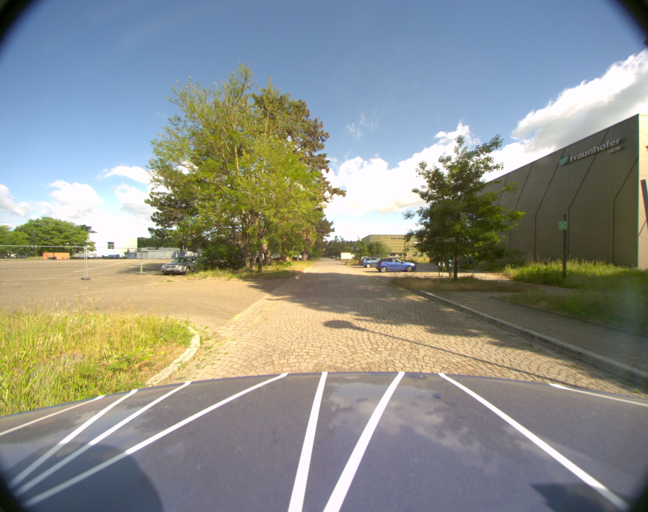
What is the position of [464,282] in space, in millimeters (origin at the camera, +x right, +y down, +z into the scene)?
(6949, 1212, 11398)

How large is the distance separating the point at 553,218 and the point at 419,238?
1612 centimetres

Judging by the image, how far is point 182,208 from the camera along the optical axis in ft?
69.3

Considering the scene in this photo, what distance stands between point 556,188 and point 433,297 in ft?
63.2

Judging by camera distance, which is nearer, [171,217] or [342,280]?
[342,280]

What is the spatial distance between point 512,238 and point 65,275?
129ft

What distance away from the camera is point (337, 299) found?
8.56 m

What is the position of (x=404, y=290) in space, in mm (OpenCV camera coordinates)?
(4011, 1626, 11492)

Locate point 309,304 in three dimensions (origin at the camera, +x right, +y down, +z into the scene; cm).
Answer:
(-52, 156, 775)

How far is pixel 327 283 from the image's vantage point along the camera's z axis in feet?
44.8

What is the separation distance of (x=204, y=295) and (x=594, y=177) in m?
25.9

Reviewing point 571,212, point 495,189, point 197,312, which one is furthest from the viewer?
point 495,189

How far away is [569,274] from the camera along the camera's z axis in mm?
12558

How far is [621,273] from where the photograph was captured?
40.9ft

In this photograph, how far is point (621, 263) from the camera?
14.5 meters

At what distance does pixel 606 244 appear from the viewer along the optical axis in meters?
15.3

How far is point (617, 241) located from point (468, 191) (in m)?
12.8

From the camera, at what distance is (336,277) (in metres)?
17.2

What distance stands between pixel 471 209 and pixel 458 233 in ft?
7.47

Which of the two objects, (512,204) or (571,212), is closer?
(571,212)

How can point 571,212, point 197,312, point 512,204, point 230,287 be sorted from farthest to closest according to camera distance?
point 512,204, point 571,212, point 230,287, point 197,312

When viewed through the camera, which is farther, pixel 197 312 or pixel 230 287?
pixel 230 287

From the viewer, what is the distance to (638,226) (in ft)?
45.4
